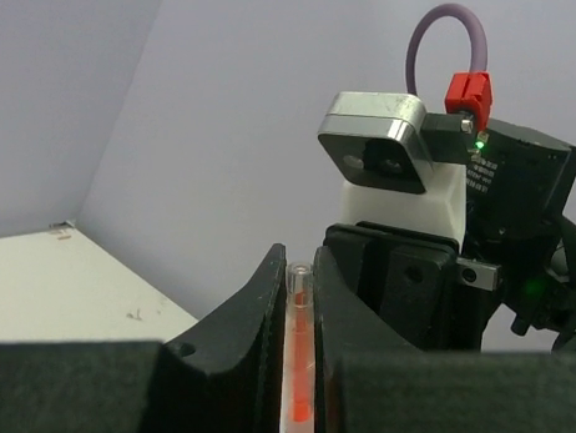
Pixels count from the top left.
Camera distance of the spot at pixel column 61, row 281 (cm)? ~76.9 cm.
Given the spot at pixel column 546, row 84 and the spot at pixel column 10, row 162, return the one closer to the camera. The spot at pixel column 546, row 84.
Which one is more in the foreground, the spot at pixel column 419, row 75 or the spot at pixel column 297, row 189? The spot at pixel column 419, row 75.
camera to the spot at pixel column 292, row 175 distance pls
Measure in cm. ~82.6 cm.
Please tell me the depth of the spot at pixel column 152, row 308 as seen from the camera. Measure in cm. ~81.1 cm.
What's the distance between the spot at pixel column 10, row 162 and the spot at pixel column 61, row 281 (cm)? ~21.8 cm.
